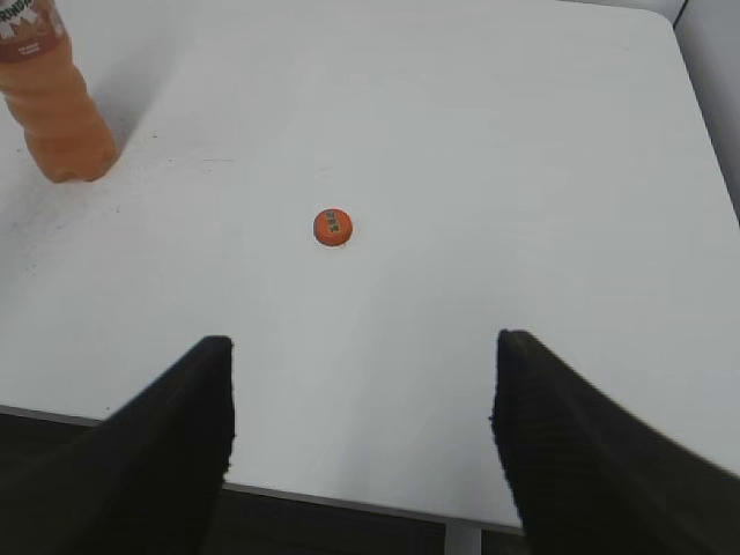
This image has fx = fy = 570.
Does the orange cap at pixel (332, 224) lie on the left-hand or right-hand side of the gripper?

Left.

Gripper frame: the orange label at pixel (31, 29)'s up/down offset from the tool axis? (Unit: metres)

Up by 0.05 metres.

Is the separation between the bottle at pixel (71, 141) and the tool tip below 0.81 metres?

Yes.

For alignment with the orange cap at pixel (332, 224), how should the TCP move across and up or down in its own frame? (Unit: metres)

Left by 0.02 metres, down by 0.08 metres.

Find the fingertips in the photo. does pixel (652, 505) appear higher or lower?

Lower.

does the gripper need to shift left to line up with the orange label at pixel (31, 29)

Yes.

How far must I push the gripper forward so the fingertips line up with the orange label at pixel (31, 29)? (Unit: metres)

~0.29 metres.

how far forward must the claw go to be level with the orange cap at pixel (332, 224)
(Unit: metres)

~0.29 metres.

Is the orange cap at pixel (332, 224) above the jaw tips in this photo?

Yes.

